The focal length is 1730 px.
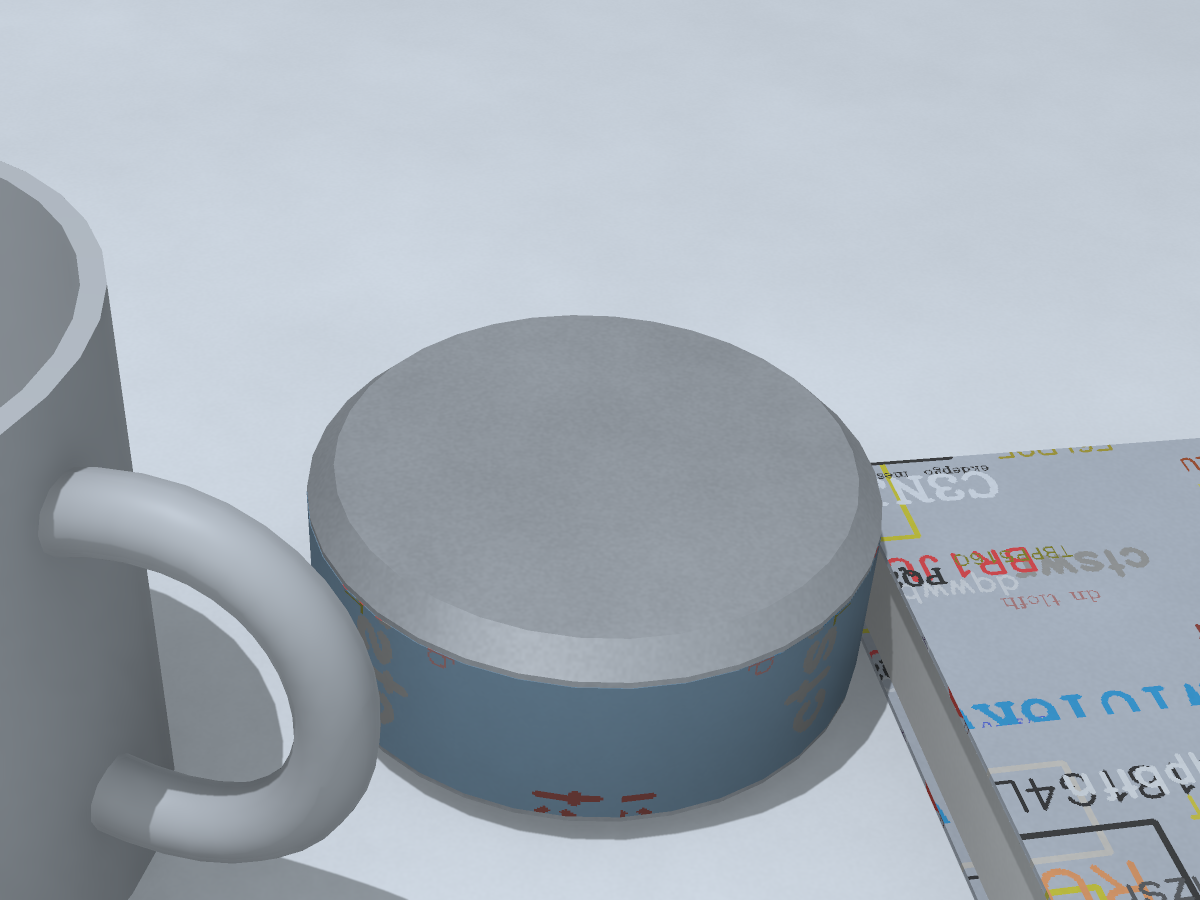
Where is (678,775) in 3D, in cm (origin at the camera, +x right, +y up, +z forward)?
(1.1, -4.5, 23.7)

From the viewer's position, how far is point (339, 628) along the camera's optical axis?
0.188m

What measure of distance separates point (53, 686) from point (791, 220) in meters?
0.228

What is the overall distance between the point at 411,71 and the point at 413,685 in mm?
238

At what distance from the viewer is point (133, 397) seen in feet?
1.049

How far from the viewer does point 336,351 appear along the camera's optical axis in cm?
33.5

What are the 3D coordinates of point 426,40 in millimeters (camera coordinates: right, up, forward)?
(-45, 106, 450)

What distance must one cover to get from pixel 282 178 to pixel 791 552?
0.631 feet

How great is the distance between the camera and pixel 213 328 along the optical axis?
0.339 meters

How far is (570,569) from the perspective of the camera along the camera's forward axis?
235 mm

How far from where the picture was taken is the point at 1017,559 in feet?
0.869

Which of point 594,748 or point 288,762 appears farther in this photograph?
point 594,748

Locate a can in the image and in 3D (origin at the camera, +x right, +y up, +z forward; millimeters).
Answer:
[597,563], at (0, -15, 236)

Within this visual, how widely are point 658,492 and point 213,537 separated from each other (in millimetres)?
83

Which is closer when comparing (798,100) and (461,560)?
(461,560)

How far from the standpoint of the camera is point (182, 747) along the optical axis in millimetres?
253

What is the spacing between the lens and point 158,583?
0.919ft

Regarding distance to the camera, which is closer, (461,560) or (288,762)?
(288,762)
